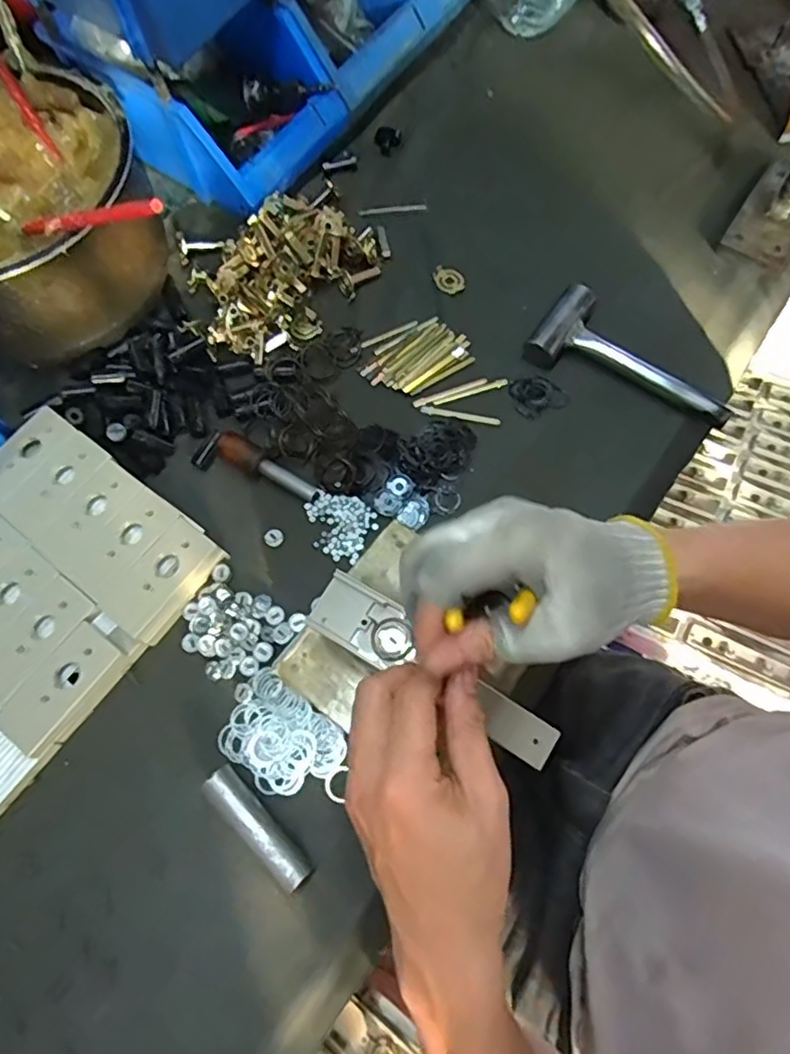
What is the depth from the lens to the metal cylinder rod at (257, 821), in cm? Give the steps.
Edge pixels: (212, 774), (303, 884)
Actual size across the line of sight ≈ 9.9 cm
Size in pixels = √((303 - 212)² + (884 - 774)²) = 143 px
Focal length ≈ 620 px
Depth = focal length × actual size / size in pixels = 620 × 9.9 / 143 = 42.9 cm
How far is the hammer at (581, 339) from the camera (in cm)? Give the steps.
Edge pixels: (564, 292), (721, 427)
Actual size across the line of sight ≈ 18.2 cm
Size in pixels = √((721 - 564)² + (427 - 292)²) = 207 px
Depth = focal length × actual size / size in pixels = 620 × 18.2 / 207 = 54.5 cm
